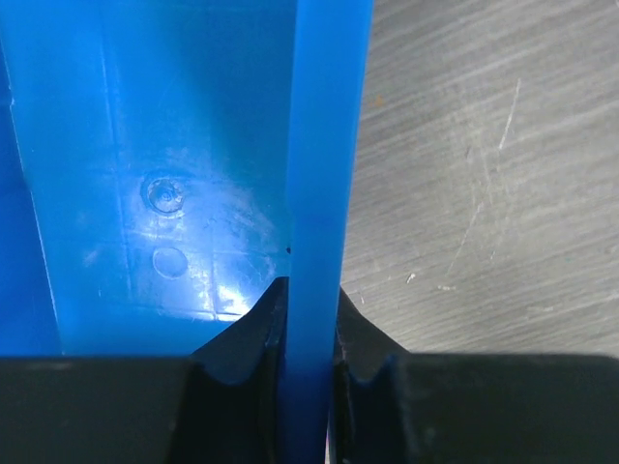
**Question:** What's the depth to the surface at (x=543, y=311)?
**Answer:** 7.9 inches

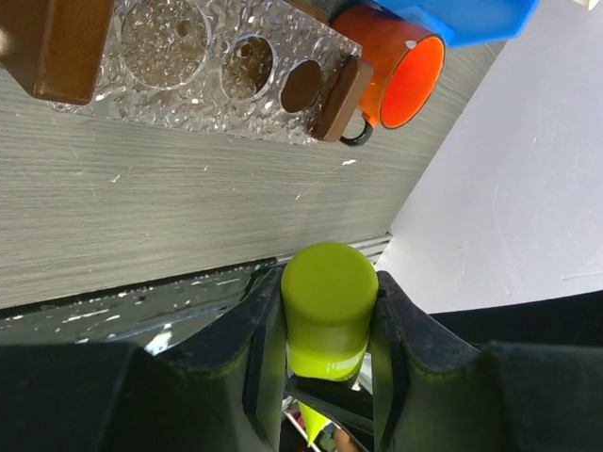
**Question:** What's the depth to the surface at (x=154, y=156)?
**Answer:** 12.8 inches

